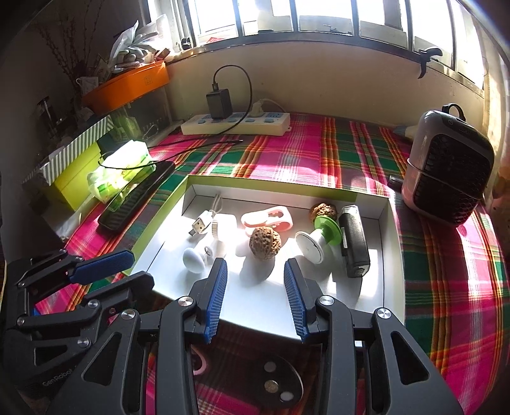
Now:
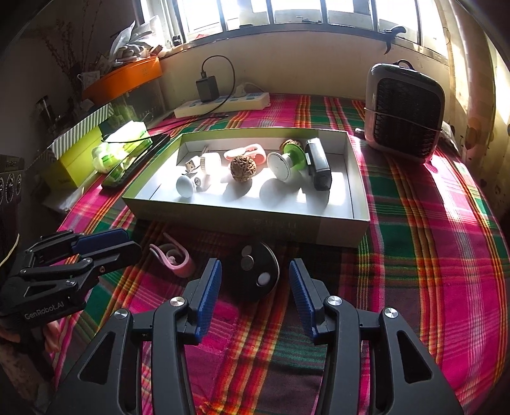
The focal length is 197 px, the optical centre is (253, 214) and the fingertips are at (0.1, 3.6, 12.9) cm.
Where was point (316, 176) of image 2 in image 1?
[353, 265]
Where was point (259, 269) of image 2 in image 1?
[282, 388]
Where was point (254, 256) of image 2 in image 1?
[278, 376]
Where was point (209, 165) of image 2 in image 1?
[222, 230]
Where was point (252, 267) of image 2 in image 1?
[276, 390]
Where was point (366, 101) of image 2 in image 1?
[411, 154]
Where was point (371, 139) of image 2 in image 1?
[409, 198]
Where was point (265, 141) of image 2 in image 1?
[292, 198]
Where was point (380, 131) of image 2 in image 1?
[421, 193]
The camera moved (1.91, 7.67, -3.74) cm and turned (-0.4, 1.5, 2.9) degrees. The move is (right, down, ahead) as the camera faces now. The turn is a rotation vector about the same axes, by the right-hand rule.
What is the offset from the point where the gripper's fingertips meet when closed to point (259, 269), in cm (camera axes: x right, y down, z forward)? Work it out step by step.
In image 1: (282, 388)
Lens distortion: too large to triangulate
Depth ~ 12.8 cm
Right of the camera = (x - centre x) * depth / focal length = (259 - 253) * 12.8 / 197 = 0.4 cm
Down from the camera = (y - centre y) * depth / focal length = (269 - 214) * 12.8 / 197 = 3.6 cm
From the fingertips = (right, down, depth) - fingertips = (0.4, 3.6, 12.8) - (0.1, 3.6, 12.9) = (0.3, 0.0, -0.1) cm
Would the fingertips close on that exact spot? yes
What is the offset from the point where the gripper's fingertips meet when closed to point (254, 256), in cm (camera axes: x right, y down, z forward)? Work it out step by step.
In image 1: (278, 376)
Lens distortion: too large to triangulate
Depth ~ 13.5 cm
Right of the camera = (x - centre x) * depth / focal length = (254 - 253) * 13.5 / 197 = 0.1 cm
Down from the camera = (y - centre y) * depth / focal length = (256 - 214) * 13.5 / 197 = 2.9 cm
From the fingertips = (right, down, depth) - fingertips = (0.1, 2.9, 13.5) - (0.1, 3.6, 12.9) = (0.0, -0.7, 0.6) cm
Would the fingertips close on that exact spot? maybe
